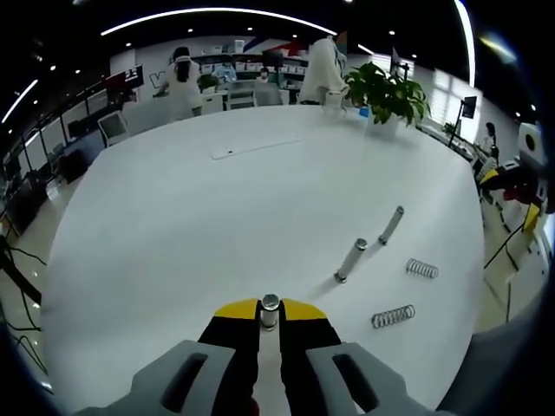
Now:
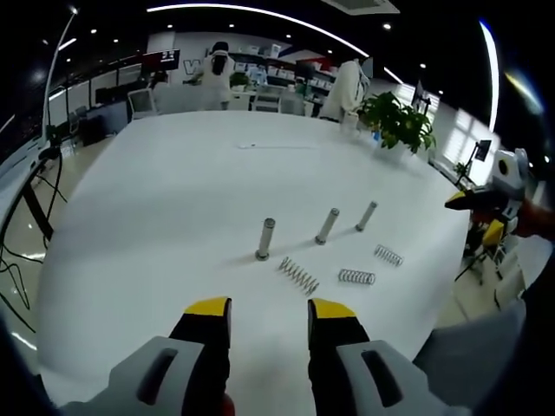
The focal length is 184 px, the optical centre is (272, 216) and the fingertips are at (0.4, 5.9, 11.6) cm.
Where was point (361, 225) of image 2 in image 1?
[385, 237]
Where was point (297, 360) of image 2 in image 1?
out of view
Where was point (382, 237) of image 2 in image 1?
[411, 244]
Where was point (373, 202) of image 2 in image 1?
[399, 207]
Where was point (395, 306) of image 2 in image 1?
[435, 332]
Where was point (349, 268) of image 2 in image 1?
[384, 310]
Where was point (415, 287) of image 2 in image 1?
[453, 297]
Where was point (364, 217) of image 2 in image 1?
[388, 227]
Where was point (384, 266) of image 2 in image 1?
[419, 284]
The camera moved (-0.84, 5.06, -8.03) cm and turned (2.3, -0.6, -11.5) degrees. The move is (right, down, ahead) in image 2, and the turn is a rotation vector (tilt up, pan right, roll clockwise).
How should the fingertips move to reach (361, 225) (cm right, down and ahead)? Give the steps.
In image 1: (385, 237)
Lens distortion: too large to triangulate
Estimated depth ≈ 29.0 cm
Right of the camera ≈ 15.2 cm
Down from the camera ≈ 1.5 cm
Offset = (right, down, depth) - fingertips = (15.2, 1.5, 29.0) - (0.4, 5.9, 11.6) = (14.8, -4.4, 17.4) cm
Between the fingers? no
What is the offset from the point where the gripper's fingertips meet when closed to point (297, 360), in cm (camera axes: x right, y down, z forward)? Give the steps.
In image 1: out of view, so can't triangulate
Estimated depth ≈ 13.4 cm
Right of the camera ≈ 2.3 cm
Down from the camera ≈ 13.7 cm
Offset = (right, down, depth) - fingertips = (2.3, 13.7, 13.4) - (0.4, 5.9, 11.6) = (1.9, 7.8, 1.8) cm
Between the fingers? no
